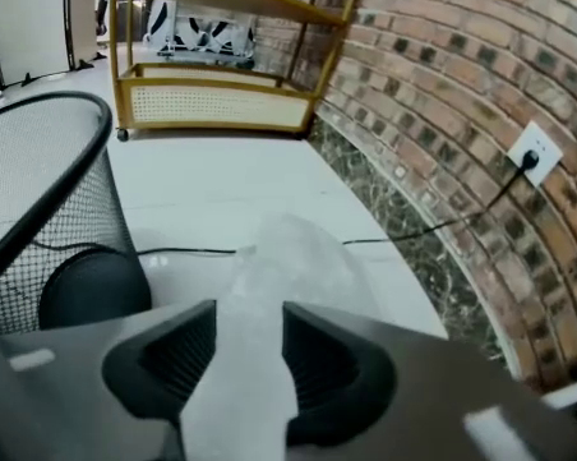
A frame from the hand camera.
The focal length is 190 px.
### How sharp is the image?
The image is somewhat soft and blurry, especially close to the camera.

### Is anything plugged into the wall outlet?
Yes, a black plug with a cord is in the outlet.

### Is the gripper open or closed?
Partly closed, gripping something whitish and translucent

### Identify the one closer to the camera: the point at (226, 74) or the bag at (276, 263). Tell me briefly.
That would be the bag at (276, 263).

